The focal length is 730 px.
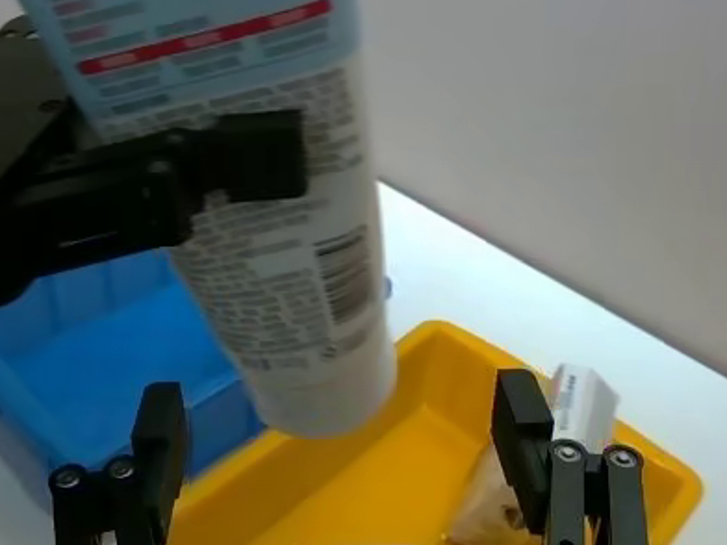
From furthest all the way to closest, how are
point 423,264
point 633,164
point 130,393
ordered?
point 423,264 > point 633,164 > point 130,393

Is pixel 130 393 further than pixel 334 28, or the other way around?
pixel 130 393

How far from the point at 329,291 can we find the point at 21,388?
28.4 cm

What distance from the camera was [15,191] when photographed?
13.1 cm

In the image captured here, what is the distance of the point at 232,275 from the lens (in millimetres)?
174

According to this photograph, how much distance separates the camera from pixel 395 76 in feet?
2.21

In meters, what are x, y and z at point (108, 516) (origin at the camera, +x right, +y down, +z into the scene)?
(-0.053, 0.051, 0.146)

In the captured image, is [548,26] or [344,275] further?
[548,26]

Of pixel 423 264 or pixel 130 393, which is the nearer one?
pixel 130 393

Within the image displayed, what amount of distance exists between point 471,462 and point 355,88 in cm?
36.1

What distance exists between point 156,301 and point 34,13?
1.454 ft

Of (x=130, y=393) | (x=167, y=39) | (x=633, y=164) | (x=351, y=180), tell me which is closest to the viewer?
(x=167, y=39)

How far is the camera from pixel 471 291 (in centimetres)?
61.0

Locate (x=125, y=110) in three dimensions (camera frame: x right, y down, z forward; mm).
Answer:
(-46, -31, 139)

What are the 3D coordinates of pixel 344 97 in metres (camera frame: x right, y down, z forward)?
(-0.004, -0.035, 0.148)

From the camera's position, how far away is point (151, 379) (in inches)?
19.41

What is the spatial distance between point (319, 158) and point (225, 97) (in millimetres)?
25

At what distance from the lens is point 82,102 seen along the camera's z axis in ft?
0.45

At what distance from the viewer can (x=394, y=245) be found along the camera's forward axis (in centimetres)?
65.0

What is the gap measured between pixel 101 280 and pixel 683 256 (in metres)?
0.43

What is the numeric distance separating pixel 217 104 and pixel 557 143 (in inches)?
19.22

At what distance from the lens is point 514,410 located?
169mm

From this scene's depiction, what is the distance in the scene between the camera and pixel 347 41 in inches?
5.56
